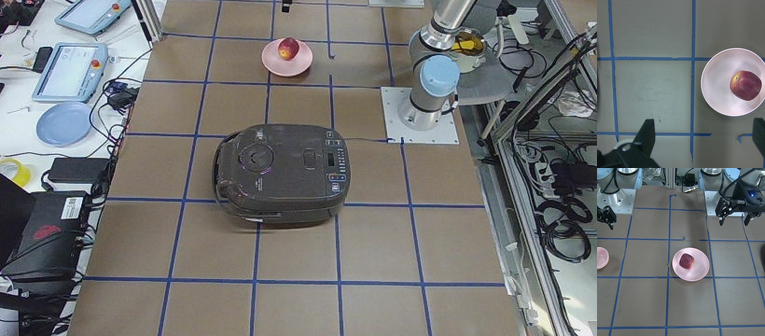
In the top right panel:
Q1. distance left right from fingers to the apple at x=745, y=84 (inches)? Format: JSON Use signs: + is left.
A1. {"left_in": -4.7}

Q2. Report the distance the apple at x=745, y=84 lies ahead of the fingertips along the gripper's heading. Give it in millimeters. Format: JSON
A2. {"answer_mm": 261}

